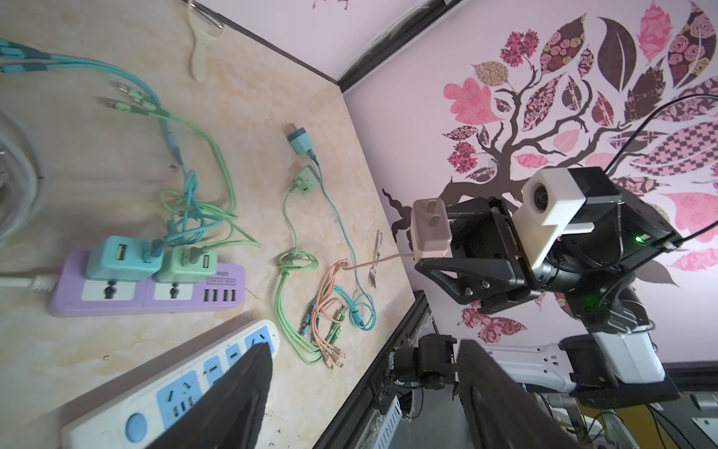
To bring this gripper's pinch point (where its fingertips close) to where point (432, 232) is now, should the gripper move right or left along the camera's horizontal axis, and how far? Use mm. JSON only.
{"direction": "right", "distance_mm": 57}

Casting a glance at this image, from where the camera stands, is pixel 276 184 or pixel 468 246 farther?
pixel 276 184

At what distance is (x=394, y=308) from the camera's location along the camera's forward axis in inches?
26.54

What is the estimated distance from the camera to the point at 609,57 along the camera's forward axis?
1.895 feet

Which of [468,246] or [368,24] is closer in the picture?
[468,246]

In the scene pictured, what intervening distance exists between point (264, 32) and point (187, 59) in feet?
0.885

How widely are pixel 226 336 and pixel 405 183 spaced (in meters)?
0.667

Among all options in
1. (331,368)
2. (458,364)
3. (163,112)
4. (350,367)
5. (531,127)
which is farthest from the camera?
(531,127)

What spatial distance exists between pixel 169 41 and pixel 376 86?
1.991 feet

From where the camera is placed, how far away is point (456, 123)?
2.460ft

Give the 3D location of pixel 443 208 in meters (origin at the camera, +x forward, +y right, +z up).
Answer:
(0.209, 0.067, 0.004)

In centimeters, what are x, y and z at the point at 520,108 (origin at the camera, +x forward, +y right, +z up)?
(67.0, 42.0, 26.2)

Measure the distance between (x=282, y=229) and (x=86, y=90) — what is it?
283 mm

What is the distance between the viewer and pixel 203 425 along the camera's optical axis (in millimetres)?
58

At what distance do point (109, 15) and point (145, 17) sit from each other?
1.90 inches

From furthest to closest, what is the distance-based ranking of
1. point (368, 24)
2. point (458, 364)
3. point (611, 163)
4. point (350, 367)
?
point (368, 24) > point (611, 163) > point (350, 367) > point (458, 364)

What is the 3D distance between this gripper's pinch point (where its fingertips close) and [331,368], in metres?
0.401

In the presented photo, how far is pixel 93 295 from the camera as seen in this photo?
0.214 metres

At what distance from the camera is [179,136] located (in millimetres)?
350

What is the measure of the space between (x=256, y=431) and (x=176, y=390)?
0.755ft

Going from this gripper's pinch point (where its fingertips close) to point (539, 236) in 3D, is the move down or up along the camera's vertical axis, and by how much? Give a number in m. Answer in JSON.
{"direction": "up", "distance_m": 0.033}

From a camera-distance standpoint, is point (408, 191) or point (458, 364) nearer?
point (458, 364)

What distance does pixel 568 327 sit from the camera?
676 millimetres

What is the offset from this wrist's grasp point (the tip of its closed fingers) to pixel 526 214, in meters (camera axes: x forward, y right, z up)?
(0.132, 0.148, 0.050)

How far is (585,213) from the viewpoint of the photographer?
0.176 meters

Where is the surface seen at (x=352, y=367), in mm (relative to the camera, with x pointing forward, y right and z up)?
(479, -21, -275)

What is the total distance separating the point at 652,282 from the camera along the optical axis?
0.585 m
